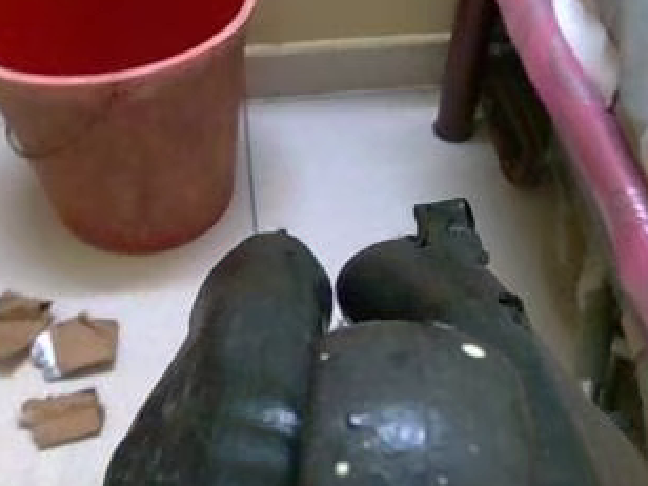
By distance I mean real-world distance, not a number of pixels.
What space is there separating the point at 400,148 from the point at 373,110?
78 millimetres

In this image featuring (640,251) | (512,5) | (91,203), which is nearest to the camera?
(640,251)

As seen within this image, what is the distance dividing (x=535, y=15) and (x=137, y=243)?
494 mm

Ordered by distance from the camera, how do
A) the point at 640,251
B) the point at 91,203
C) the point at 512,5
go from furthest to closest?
the point at 91,203, the point at 512,5, the point at 640,251

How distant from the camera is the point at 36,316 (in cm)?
92.6

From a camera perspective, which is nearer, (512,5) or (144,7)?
(512,5)

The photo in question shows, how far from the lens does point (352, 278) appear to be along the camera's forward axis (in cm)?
9.2

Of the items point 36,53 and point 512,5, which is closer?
point 512,5

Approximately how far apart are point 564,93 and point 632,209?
12.9 cm

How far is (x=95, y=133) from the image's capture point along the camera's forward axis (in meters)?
0.82

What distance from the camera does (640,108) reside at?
58.9cm

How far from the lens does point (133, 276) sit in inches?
38.13

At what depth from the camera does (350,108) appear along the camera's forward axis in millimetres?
1144

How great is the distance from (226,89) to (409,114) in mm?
330

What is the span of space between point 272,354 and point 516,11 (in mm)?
733

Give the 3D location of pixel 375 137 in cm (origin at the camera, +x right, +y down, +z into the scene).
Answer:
(6.8, -13.5, 110.7)

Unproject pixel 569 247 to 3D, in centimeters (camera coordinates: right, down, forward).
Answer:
(26.5, 0.4, 94.6)

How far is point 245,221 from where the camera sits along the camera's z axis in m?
1.02

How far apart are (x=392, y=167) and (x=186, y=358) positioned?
100.8cm

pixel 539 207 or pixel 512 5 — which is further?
pixel 539 207

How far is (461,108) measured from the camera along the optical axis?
1048 millimetres

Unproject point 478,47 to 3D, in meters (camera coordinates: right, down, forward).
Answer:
(0.175, -0.221, 0.975)

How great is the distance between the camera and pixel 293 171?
1.08 m
